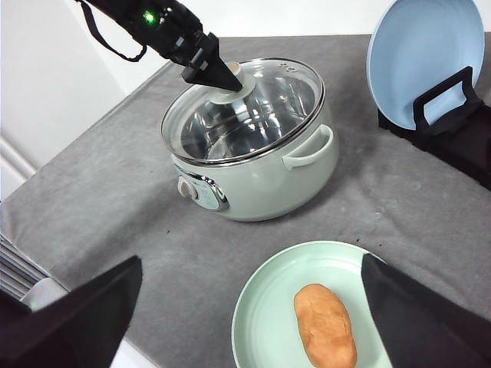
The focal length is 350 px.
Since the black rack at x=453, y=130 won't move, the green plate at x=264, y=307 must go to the right in the image to meet it.
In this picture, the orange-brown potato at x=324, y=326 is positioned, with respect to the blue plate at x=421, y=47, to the left.
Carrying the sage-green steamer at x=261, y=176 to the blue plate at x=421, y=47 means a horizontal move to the right in the frame.
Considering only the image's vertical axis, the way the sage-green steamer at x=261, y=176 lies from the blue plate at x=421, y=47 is down.
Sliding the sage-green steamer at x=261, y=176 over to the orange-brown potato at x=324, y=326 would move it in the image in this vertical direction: down.
